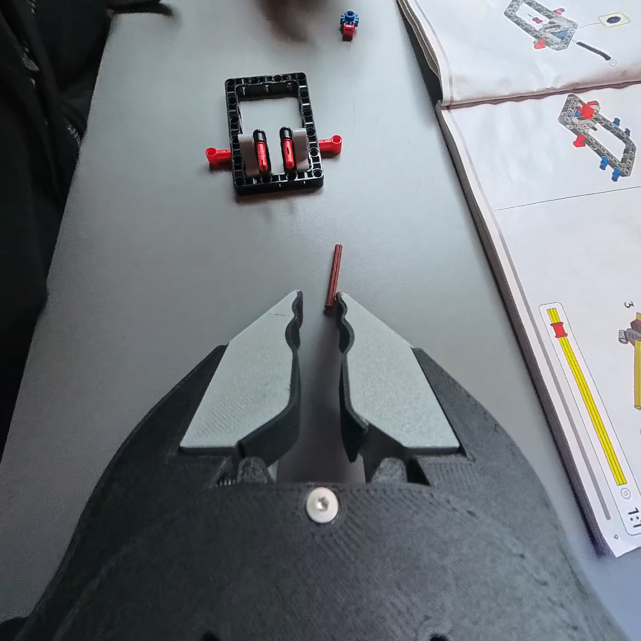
(1) Give me the depth of the point at (363, 248). Measure in inches. Round it. Answer in JSON.
Solution: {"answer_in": 6}
(2) For the point at (486, 545) and the dark red axle at (334, 275), whose distance to the camera is larger? Answer in JSON.
Solution: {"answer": "dark red axle at (334, 275)"}
(3) Guess how far the point at (35, 19) is from the lens. Measure in inches. Round it. Answer in JSON.
Solution: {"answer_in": 6}
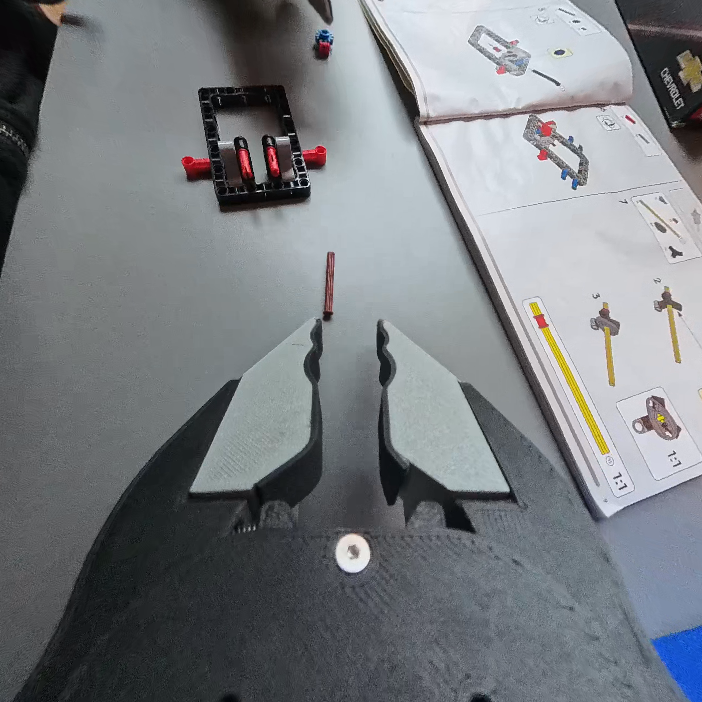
(4) Give me the depth of the point at (506, 303). Measure in inches. Round it. Answer in JSON.
Solution: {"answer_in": 7}
(5) For the point at (173, 362) and the point at (599, 179), whose distance to the camera is larger? Answer in JSON.
Solution: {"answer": "point at (599, 179)"}
(6) Guess how far the point at (206, 283) is from the lens. Measure in inches. Round it. Answer in JSON.
Solution: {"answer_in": 6}
